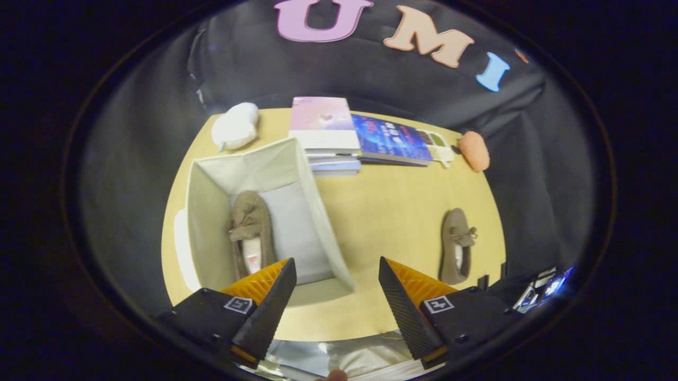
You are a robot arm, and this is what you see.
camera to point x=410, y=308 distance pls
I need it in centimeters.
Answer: About 6.8 cm
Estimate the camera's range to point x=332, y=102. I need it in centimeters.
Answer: About 44.4 cm
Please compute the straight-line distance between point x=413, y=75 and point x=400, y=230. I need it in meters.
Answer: About 0.684 m
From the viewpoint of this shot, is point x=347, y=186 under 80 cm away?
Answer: Yes
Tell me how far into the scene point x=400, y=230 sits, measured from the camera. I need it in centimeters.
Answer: About 39.2 cm
